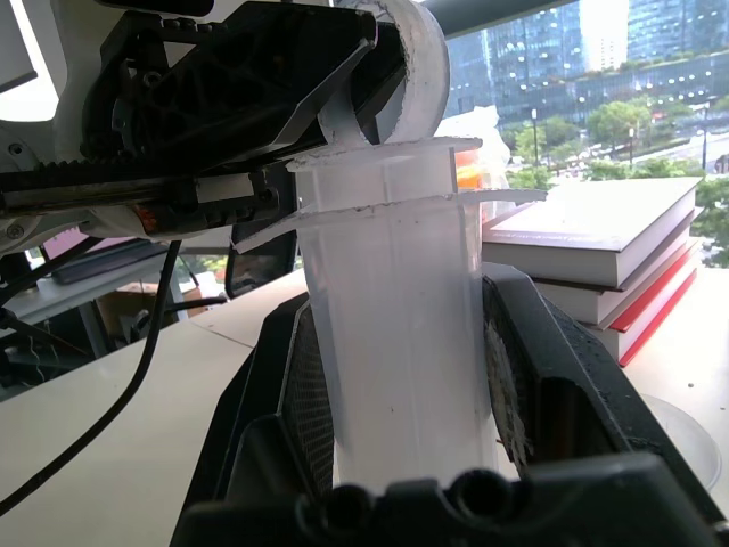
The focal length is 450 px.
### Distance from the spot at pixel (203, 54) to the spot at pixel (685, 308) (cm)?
Between the spot at pixel (685, 308) and the spot at pixel (203, 54), the distance is 53.1 centimeters.

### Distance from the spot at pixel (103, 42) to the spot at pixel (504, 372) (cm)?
Between the spot at pixel (504, 372) and the spot at pixel (103, 42), the distance is 14.1 centimeters.

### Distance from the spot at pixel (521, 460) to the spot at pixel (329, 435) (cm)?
Between the spot at pixel (329, 435) and the spot at pixel (521, 460), the distance is 3.6 centimeters.

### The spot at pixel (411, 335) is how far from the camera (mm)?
The spot at pixel (411, 335) lies at roughly 82 millimeters from the camera.

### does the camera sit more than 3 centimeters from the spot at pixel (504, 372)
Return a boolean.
True

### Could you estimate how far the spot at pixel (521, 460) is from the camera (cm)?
From where the picture was taken, the spot at pixel (521, 460) is about 6.9 centimeters away.

